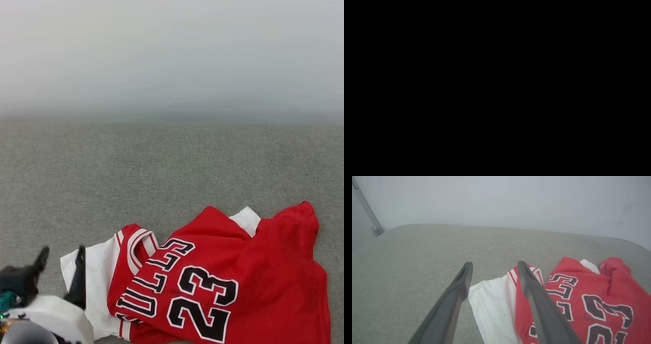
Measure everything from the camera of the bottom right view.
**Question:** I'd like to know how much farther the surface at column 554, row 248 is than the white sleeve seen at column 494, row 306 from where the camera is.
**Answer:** 15.6cm

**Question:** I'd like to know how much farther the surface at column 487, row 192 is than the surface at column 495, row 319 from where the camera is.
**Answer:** 34.6cm

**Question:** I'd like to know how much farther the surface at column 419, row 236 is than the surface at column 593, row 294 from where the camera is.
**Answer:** 17.1cm

